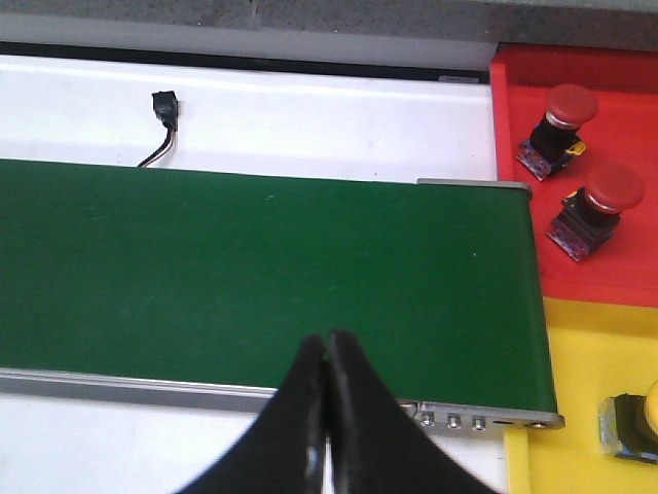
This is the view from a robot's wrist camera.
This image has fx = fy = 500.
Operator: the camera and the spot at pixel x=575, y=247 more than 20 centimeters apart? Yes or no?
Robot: yes
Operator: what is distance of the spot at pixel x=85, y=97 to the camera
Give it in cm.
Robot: 49.2 centimeters
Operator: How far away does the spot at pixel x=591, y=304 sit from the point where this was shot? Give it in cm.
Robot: 34.6 centimeters
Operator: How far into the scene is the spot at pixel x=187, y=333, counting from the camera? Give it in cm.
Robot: 30.2 centimeters
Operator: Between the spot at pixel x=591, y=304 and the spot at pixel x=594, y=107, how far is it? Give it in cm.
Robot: 14.2 centimeters
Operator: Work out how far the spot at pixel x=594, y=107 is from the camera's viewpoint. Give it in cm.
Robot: 37.1 centimeters
